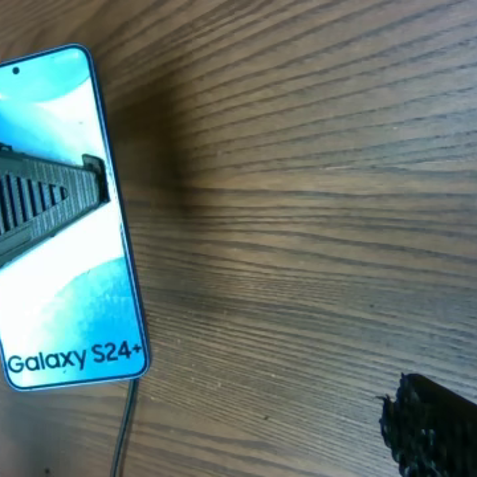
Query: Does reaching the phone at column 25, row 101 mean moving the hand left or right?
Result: left
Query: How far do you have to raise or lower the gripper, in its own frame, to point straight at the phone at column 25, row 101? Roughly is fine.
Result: up by 2 in
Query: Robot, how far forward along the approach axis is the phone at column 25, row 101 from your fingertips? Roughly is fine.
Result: 5 in
